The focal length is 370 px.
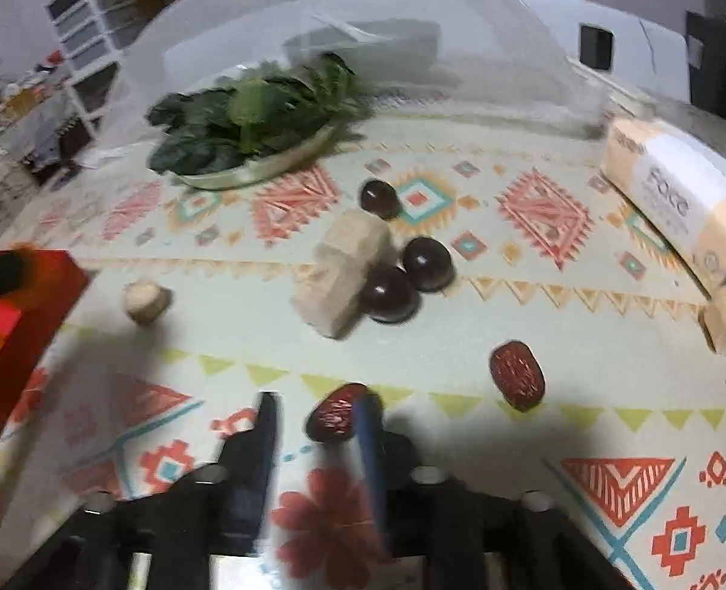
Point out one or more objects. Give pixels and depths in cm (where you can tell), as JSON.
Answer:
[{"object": "pale block", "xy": [347, 272], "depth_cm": 17.5}, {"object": "red date", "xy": [336, 421], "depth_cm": 13.9}, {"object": "tissue pack", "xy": [681, 194]}]

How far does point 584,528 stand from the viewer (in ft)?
0.354

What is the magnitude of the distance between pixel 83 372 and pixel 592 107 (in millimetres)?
456

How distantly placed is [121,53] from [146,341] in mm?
1414

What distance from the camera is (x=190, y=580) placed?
0.044 metres

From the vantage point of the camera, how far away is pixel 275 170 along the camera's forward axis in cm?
28.6

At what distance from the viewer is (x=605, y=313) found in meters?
0.171

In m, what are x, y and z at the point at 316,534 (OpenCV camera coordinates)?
(-0.016, 0.094, 0.123)

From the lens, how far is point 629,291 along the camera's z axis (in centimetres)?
17.8

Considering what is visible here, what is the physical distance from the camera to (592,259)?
19.7cm

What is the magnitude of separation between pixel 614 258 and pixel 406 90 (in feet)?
0.828

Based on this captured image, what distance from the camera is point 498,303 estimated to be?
0.185m

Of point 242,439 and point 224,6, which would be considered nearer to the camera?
point 242,439

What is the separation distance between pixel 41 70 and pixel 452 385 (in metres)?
2.014

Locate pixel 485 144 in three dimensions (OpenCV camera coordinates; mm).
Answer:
(109, -130, 291)

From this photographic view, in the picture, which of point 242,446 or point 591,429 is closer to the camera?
point 242,446

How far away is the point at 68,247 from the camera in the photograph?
0.292 m

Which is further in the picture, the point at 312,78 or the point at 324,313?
the point at 312,78
